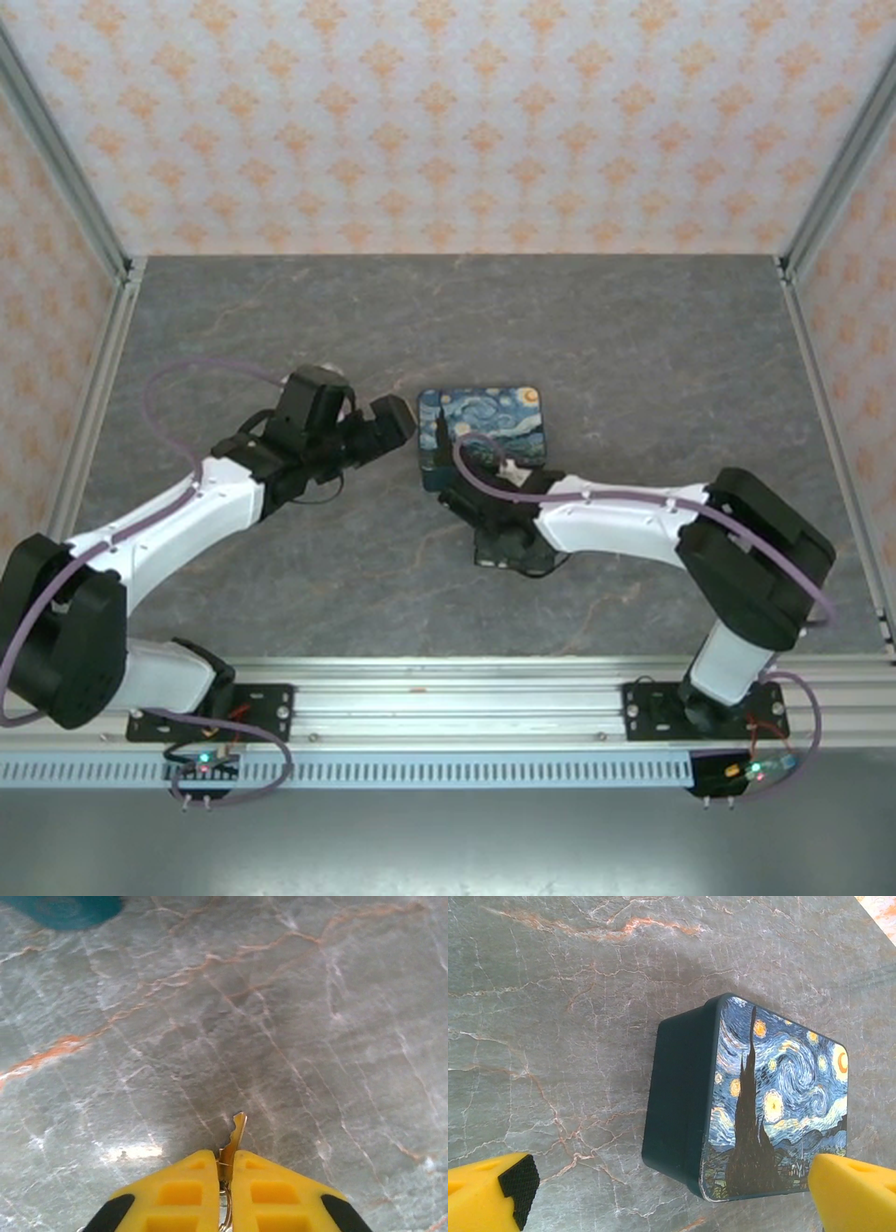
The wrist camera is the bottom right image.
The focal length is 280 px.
**Question:** Planning a pinch grasp on the box at (777, 1099): how wide is it?
**Answer:** 12.5 centimeters

**Question:** Depth of the box at (777, 1099) from the viewer?
**Answer:** 19.5 centimeters

